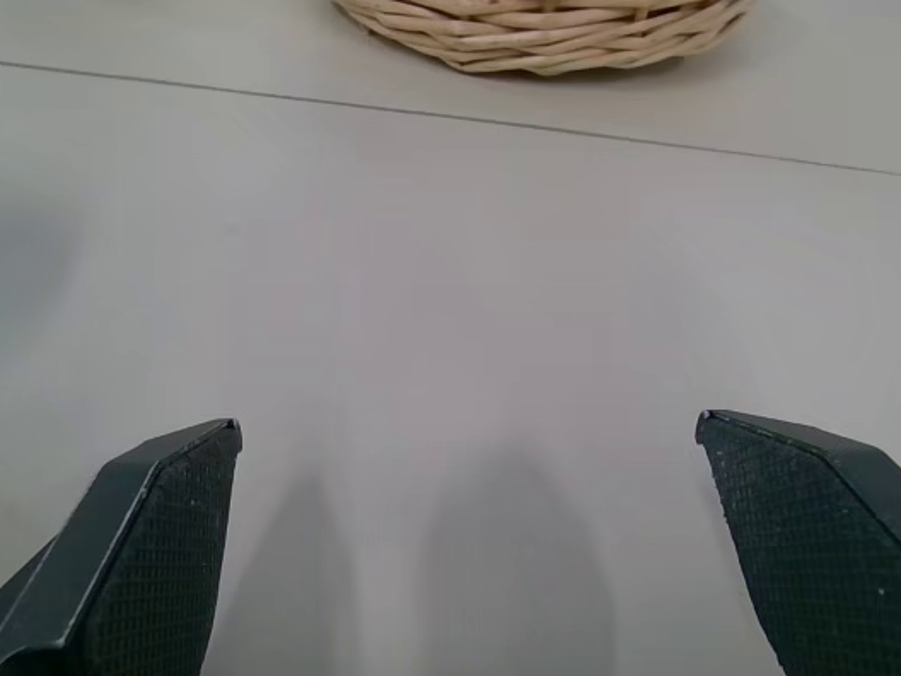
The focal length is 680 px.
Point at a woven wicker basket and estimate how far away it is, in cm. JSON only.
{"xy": [543, 29], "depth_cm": 23.5}
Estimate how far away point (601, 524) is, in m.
0.121
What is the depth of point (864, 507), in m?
0.067
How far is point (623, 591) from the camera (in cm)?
11.3
